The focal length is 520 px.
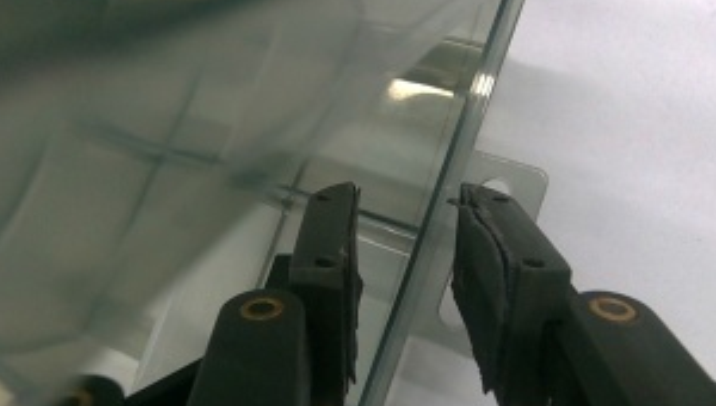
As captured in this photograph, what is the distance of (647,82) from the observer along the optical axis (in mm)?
139

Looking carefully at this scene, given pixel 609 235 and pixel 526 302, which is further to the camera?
pixel 609 235

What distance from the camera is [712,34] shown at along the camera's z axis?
137mm

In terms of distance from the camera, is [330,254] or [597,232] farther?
[597,232]

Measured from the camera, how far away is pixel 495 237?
8.1 centimetres

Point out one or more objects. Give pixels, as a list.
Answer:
- thin clear wall (435,240)

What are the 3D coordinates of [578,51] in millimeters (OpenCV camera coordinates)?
(62, -43, 145)

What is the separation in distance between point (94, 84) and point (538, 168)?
0.16 meters

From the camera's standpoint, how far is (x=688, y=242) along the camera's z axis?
0.421ft

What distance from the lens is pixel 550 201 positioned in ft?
0.46

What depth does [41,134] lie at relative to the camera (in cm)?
19.2

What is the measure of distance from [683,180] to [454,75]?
0.07 meters

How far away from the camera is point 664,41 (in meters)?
0.14

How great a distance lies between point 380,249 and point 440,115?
0.04 meters

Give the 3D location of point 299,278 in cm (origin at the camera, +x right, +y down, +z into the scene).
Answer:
(-0.8, 1.1, 7.5)

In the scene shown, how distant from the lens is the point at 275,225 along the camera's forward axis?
15.6cm

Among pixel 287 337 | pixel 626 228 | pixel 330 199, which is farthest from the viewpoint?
pixel 626 228

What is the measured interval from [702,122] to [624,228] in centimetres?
3.4
